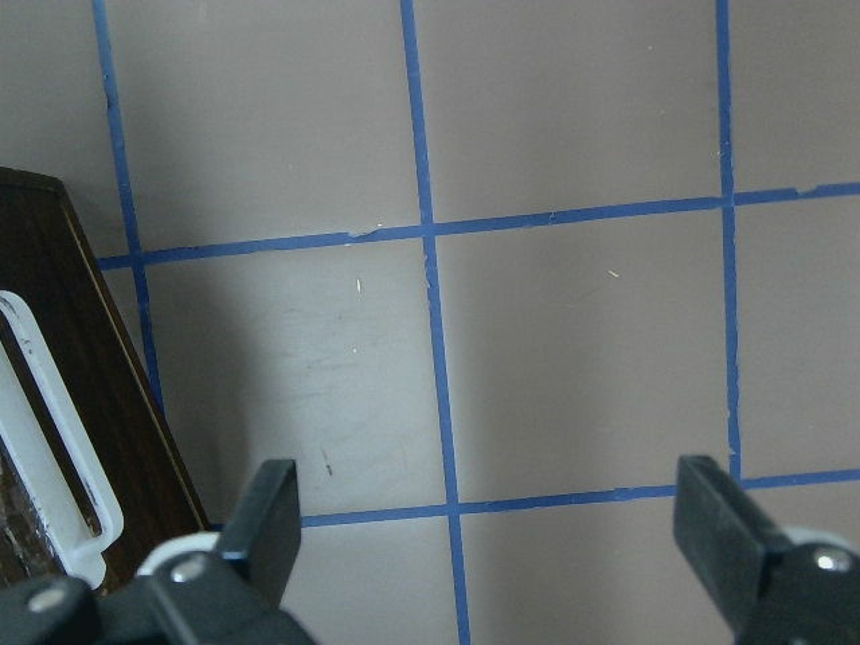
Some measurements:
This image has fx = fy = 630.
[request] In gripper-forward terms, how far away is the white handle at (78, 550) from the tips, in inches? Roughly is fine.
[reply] approximately 7 inches
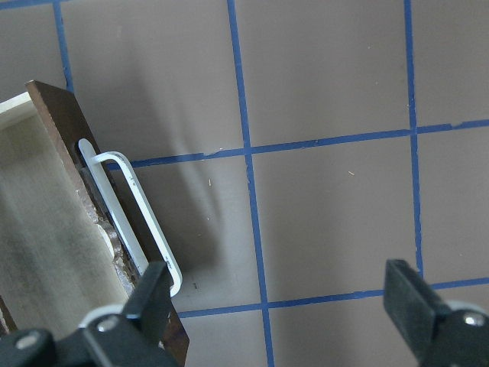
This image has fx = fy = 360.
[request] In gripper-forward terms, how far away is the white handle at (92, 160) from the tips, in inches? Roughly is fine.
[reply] approximately 8 inches
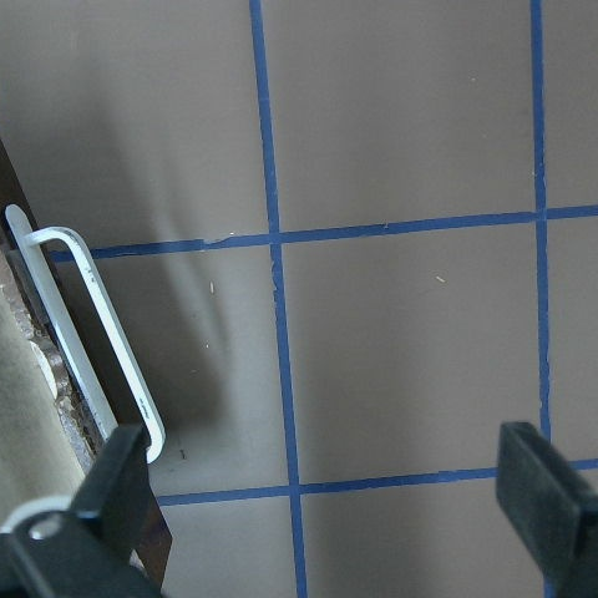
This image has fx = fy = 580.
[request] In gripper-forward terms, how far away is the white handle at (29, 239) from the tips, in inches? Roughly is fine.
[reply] approximately 8 inches
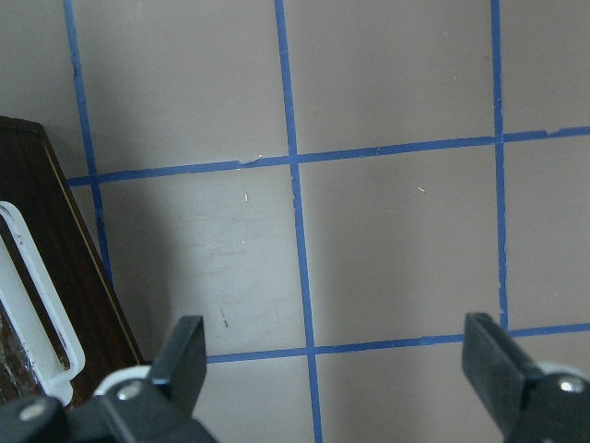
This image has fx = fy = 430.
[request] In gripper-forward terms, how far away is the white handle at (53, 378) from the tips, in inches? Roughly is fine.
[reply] approximately 7 inches
